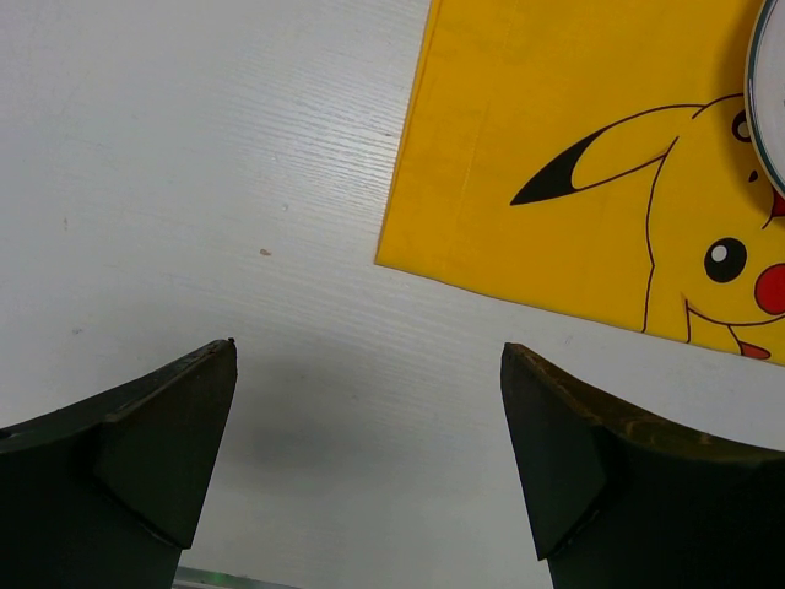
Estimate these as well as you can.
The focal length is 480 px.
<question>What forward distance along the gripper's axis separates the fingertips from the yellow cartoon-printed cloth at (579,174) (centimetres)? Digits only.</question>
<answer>16.6</answer>
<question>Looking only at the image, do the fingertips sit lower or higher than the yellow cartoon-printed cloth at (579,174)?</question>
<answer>Lower</answer>
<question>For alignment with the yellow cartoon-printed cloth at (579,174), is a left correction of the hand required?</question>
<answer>No</answer>
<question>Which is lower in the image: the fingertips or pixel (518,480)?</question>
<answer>Pixel (518,480)</answer>
